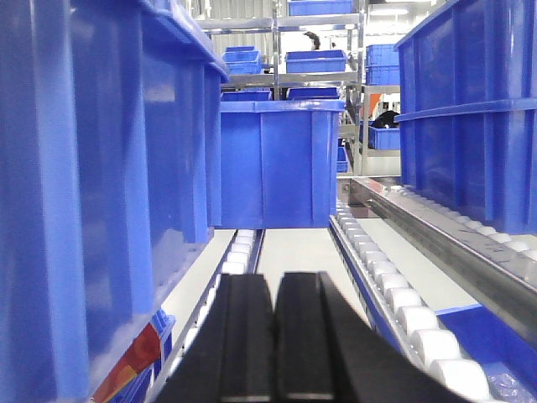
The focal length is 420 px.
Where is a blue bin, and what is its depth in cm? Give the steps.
Position in the image: (278, 143)
Edge pixels: (282, 102), (283, 227)
Span in pixels = sqrt((283 - 282)^2 + (227 - 102)^2) = 125 px
True span ≈ 17.0 cm
Distance = focal length * true span / span in pixels = 420 * 17.0 / 125 = 57.1 cm
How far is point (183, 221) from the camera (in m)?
0.35
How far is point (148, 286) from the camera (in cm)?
23.7
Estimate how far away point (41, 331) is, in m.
0.16
